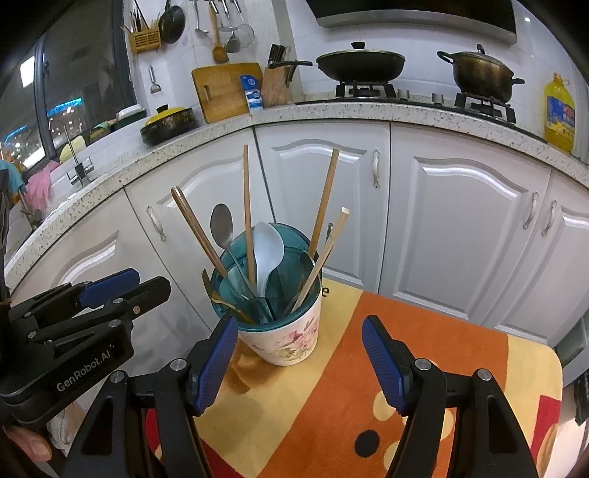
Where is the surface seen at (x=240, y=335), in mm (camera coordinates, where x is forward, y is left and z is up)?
(214, 56, -74)

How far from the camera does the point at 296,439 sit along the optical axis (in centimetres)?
19.8

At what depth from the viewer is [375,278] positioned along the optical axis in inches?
31.67

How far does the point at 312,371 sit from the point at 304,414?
59 mm

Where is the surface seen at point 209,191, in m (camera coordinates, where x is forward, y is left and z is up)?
(0.618, 0.259, 0.210)

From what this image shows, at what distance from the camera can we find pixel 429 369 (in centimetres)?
6.8

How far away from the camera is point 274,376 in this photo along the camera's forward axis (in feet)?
0.87

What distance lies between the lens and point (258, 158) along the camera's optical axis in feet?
2.41

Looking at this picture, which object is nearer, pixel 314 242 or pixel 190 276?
pixel 314 242

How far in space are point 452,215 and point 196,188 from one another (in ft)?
2.31

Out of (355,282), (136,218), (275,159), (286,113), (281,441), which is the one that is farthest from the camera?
(355,282)

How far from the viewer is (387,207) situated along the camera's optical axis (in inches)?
23.64

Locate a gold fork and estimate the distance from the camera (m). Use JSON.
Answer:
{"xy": [221, 301], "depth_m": 0.222}

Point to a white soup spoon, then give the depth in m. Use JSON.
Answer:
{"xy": [270, 249], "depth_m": 0.251}

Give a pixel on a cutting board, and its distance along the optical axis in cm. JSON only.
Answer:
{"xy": [225, 90], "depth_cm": 75.0}

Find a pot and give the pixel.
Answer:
(482, 73)

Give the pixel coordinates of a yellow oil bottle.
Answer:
[560,114]

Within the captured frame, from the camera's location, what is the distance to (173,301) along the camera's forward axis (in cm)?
61.2

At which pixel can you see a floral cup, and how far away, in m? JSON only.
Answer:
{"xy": [294, 333], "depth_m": 0.211}

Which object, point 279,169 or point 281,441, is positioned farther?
point 279,169

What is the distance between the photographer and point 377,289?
0.84 meters

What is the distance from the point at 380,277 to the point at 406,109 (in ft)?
1.89

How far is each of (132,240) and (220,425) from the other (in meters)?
0.47
